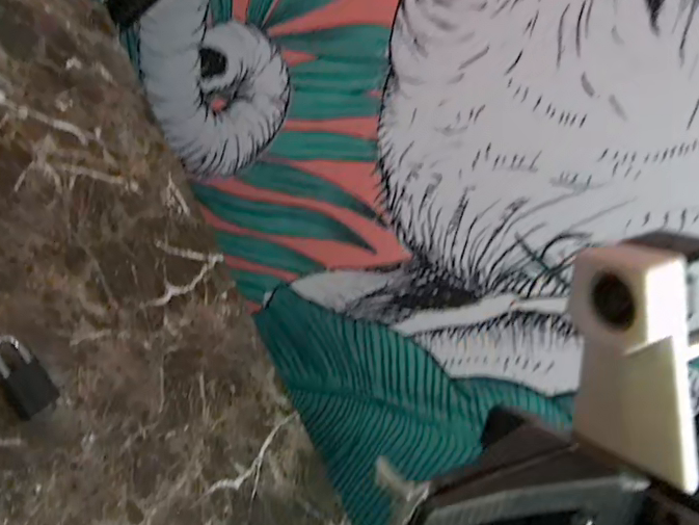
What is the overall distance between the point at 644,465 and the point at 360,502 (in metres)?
0.561

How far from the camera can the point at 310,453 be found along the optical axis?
0.715 m

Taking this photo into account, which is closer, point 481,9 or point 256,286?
point 481,9

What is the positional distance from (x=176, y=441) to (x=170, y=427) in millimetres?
11

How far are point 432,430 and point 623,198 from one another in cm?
29.1

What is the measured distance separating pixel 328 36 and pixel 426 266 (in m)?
0.255

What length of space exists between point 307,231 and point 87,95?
0.889 feet

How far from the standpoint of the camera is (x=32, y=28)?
2.051ft

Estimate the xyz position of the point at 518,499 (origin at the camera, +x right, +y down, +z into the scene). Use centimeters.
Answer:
(5.5, 7.5, 23.5)

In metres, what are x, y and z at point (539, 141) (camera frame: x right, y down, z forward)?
(0.182, -0.108, 0.717)

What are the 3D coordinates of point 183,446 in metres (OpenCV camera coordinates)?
(-0.134, 0.137, 0.536)

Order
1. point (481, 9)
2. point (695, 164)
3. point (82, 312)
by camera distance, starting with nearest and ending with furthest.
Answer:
1. point (82, 312)
2. point (695, 164)
3. point (481, 9)

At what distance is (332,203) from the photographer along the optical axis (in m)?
0.788

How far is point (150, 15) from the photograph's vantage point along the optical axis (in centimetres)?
84.4

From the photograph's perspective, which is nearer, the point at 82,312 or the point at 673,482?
the point at 673,482

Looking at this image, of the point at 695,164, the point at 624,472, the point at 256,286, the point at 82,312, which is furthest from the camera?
the point at 256,286

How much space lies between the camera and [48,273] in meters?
0.492

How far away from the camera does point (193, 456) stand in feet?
1.784

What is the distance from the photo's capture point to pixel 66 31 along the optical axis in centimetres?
67.4

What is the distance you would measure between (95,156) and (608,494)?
0.517m

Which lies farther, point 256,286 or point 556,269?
point 256,286

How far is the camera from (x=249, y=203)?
818 millimetres

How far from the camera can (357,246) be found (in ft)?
2.560
